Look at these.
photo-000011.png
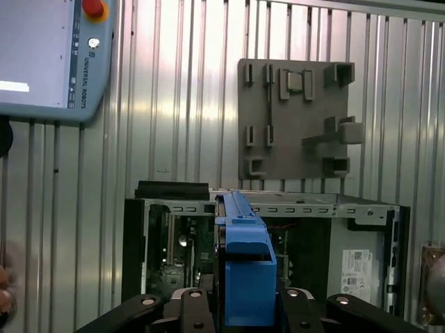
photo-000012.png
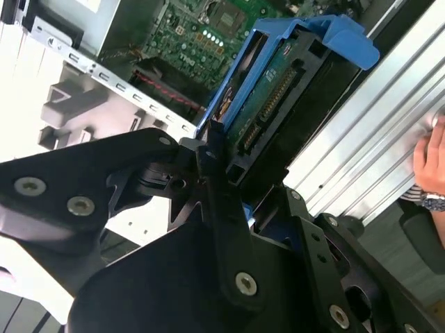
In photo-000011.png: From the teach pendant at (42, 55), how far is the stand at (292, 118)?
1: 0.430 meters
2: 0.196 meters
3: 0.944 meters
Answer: 1: 0.430 meters
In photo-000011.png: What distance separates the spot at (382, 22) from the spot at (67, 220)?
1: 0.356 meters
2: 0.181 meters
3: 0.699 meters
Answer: 3: 0.699 meters
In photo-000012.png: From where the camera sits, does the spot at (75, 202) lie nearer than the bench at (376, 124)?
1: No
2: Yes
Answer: 2: Yes
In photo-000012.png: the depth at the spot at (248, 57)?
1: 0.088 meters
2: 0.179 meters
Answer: 2: 0.179 meters
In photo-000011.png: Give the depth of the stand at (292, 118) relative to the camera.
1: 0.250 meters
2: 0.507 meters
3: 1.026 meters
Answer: 2: 0.507 meters
